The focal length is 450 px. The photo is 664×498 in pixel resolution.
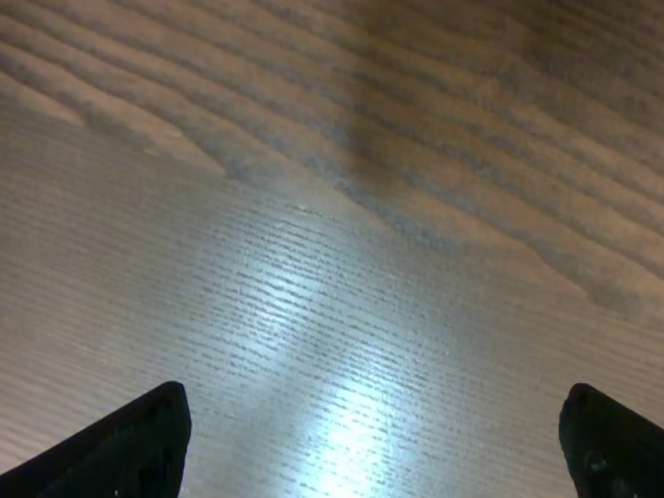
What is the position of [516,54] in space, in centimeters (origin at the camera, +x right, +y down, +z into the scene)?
(6.9, -7.3, 16.1)

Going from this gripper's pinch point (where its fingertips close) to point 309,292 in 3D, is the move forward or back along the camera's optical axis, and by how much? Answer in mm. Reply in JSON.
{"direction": "forward", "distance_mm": 103}

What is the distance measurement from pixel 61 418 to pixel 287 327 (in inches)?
5.04

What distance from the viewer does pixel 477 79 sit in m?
0.17

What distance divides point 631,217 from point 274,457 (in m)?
0.20

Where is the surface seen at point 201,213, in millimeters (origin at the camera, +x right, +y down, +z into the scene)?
(-55, -15, 195)

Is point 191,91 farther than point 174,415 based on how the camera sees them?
Yes

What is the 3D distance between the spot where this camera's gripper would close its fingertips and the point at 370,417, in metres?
0.12

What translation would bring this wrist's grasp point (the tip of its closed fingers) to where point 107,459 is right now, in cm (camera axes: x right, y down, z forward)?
(-4.2, -0.1, -2.3)

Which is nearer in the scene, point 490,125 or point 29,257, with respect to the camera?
point 490,125

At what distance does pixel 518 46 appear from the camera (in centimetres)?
16.1

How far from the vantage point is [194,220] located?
0.645ft

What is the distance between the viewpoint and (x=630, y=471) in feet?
0.22

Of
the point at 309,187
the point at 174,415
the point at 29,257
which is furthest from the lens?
the point at 29,257

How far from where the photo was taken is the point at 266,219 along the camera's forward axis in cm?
19.2

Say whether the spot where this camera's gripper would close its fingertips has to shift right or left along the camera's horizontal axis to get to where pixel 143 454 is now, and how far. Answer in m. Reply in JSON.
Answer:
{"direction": "left", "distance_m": 0.041}

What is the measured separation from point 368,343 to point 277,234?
6.3cm

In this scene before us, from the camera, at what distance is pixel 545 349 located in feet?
0.62

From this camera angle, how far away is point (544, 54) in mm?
160

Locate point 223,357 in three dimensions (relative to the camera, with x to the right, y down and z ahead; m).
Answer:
(-0.049, 0.050, 0.212)

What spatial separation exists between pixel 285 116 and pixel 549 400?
0.17 m

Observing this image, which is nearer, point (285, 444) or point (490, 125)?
point (490, 125)

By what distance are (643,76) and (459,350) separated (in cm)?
13.0

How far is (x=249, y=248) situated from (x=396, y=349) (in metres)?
0.08

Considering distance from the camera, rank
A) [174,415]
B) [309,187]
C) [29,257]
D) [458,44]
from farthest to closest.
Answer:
1. [29,257]
2. [309,187]
3. [458,44]
4. [174,415]

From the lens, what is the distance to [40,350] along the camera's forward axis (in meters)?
0.23

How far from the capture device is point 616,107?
0.527ft
